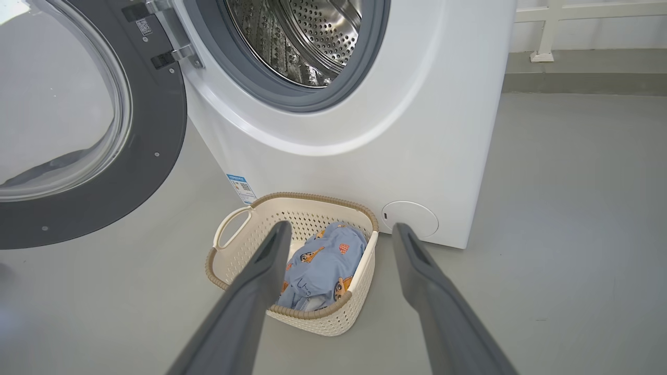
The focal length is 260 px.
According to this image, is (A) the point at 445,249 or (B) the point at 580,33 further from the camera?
(B) the point at 580,33

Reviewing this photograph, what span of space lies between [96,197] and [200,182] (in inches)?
20.62

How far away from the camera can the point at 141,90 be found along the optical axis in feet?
1.299

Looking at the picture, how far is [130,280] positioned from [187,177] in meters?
0.434

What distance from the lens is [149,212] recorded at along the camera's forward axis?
84.9cm

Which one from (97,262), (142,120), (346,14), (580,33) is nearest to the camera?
(142,120)

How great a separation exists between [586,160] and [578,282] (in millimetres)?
362

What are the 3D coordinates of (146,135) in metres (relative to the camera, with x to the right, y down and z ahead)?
(-0.312, -0.089, 0.423)

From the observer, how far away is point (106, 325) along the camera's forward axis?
0.550 meters

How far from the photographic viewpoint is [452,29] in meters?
0.258

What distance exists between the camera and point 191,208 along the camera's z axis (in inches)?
31.96

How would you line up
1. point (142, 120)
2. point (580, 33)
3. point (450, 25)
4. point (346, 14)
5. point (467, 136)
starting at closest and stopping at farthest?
point (450, 25) < point (467, 136) < point (142, 120) < point (346, 14) < point (580, 33)

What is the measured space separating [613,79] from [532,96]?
220 millimetres

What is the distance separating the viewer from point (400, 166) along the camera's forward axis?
40.4 cm

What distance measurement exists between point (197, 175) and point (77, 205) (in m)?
0.585

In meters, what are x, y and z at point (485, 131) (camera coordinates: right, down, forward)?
(0.187, -0.069, 0.310)

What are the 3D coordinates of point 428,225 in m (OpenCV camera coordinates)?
(0.175, 0.069, 0.465)

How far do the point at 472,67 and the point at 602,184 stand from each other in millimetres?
528

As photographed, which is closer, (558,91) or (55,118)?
(55,118)

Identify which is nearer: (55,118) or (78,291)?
(55,118)

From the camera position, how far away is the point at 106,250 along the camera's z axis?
0.752m

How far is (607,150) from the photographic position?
1.983 feet

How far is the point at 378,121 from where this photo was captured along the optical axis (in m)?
0.385
